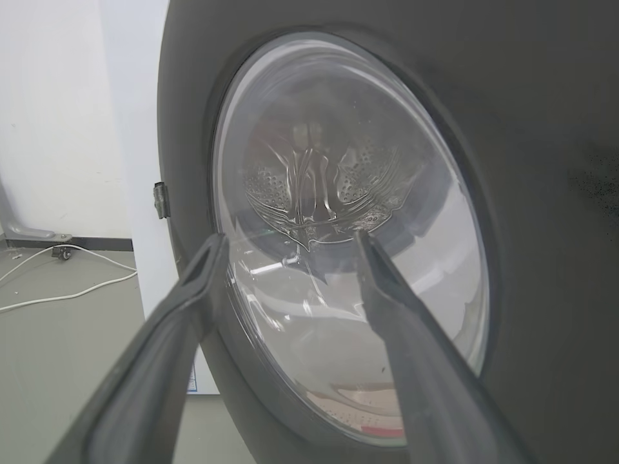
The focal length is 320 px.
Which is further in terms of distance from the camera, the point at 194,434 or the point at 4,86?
the point at 4,86

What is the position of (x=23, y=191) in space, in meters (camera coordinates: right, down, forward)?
(-0.928, -0.132, 0.966)

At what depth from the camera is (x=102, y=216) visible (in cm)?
104.1

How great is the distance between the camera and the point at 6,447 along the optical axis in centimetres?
52.0

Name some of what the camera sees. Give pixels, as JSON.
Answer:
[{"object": "door", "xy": [563, 194]}]

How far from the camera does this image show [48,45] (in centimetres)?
78.5

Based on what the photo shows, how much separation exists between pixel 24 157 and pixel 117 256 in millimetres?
414

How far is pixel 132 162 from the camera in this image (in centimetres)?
40.5

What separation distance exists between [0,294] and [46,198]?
0.321 m

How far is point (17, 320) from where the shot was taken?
0.777 metres

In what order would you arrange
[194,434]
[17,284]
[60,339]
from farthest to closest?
1. [17,284]
2. [60,339]
3. [194,434]

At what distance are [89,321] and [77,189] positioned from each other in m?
0.454

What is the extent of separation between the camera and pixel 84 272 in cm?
97.8

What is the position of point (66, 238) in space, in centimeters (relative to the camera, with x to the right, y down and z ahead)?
(-83.5, 2.2, 104.7)

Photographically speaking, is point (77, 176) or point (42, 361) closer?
point (42, 361)

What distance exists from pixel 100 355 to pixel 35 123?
27.90 inches

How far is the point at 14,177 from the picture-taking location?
94.1 centimetres

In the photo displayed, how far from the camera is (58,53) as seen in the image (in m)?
0.796
